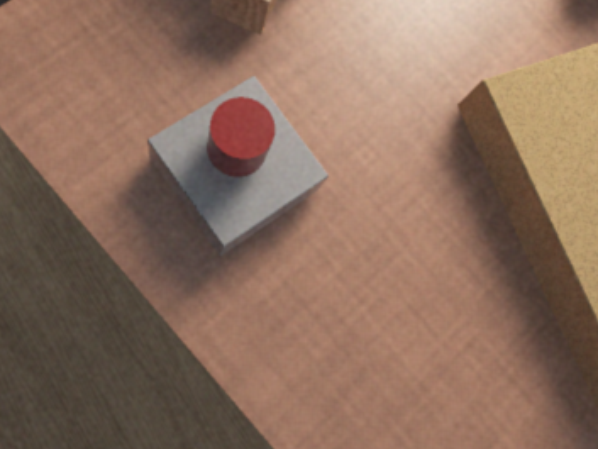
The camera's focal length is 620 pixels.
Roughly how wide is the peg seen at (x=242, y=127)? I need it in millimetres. 30 millimetres
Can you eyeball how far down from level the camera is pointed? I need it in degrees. 71°
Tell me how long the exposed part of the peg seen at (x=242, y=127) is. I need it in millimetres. 25 millimetres
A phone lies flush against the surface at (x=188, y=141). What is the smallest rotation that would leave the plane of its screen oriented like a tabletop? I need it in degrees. 0°
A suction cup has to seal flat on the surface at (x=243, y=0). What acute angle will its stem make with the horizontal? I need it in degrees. 1°
